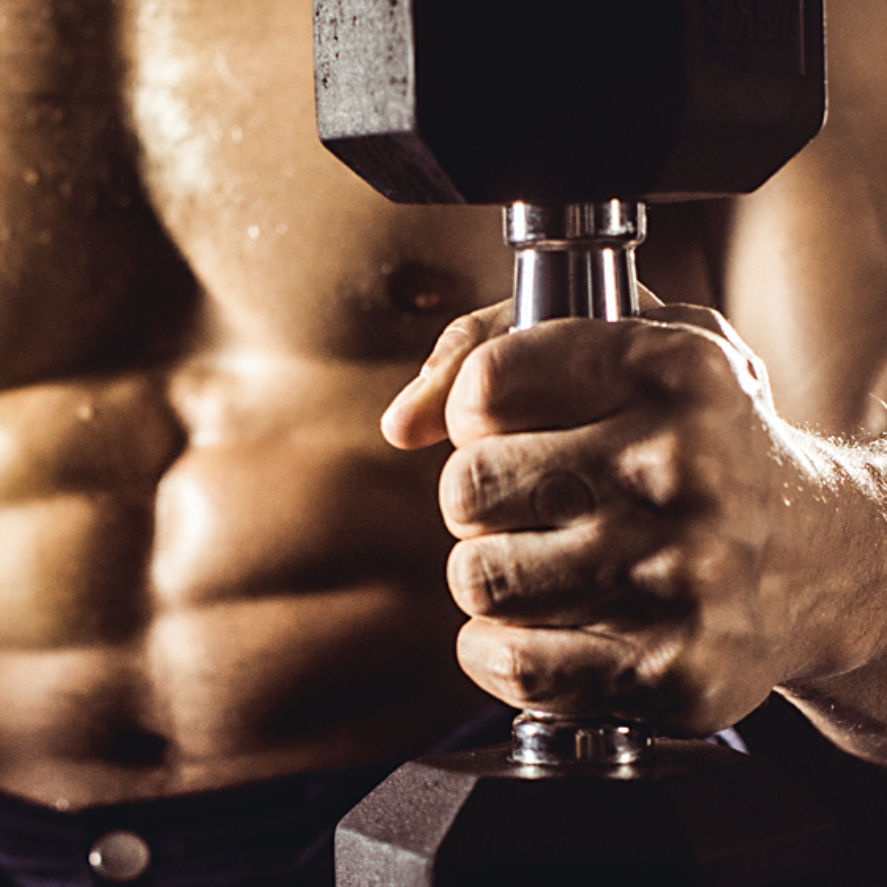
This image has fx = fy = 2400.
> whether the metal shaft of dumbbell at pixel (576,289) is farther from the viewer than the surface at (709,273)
No
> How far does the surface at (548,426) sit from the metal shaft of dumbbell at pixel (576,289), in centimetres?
3.2 centimetres
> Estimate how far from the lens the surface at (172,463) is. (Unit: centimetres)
87.3 centimetres
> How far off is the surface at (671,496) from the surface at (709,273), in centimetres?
33.5 centimetres
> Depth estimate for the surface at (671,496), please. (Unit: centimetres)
51.7 centimetres
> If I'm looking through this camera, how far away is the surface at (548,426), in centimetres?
52.2 centimetres
